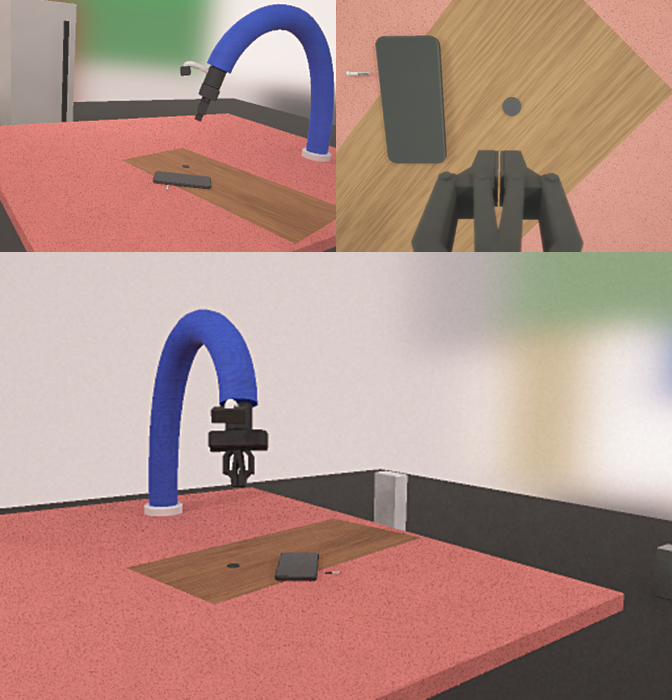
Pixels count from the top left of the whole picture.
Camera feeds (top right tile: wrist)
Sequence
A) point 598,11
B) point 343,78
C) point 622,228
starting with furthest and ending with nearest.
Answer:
point 622,228, point 343,78, point 598,11

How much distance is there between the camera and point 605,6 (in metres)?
0.228

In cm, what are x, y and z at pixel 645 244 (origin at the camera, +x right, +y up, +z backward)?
(18.0, -15.0, -27.7)

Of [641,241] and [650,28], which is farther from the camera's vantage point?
[641,241]

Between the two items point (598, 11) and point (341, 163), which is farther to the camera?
point (341, 163)

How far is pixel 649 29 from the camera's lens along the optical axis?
0.757ft

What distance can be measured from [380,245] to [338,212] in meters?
0.069

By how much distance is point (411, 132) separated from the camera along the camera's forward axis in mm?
250

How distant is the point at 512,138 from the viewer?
0.256m

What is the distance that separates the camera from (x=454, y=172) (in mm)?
266

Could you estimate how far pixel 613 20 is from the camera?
0.230 meters

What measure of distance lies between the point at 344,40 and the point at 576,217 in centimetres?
34.2

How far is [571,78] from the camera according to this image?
0.793ft

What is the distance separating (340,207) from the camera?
0.279m

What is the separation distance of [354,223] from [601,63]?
362mm

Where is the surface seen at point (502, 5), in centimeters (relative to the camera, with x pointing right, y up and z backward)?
(-0.2, 12.8, -23.0)

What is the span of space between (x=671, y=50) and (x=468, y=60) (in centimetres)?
22.0
